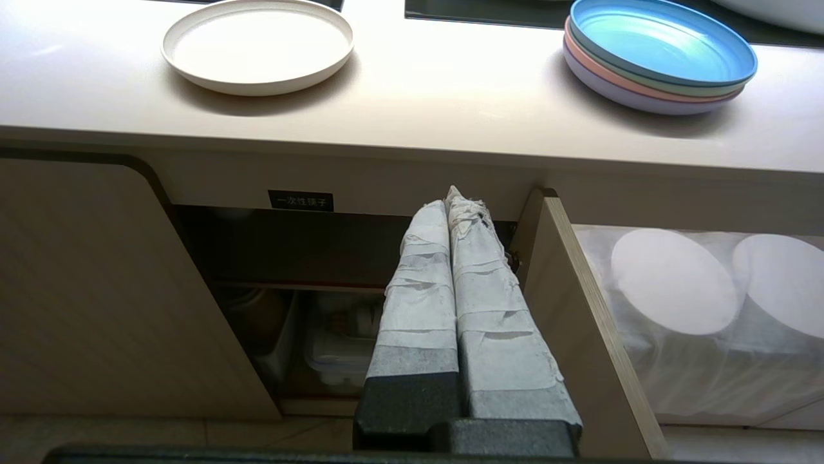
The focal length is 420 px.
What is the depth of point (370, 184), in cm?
42.2
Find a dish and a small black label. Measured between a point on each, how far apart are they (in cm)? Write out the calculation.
Dish: at (250, 47), depth ≈ 45.4 cm
Small black label: at (287, 200), depth ≈ 44.7 cm
Difference in the image plane ≈ 17.4 cm
Depth difference = 45.4 - 44.7 = 0.7 cm
Distance = √(difference in the image plane² + depth difference²) = √(17.4² + 0.7²) = 17.4 cm
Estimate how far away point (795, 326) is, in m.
0.779
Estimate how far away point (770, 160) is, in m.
0.405
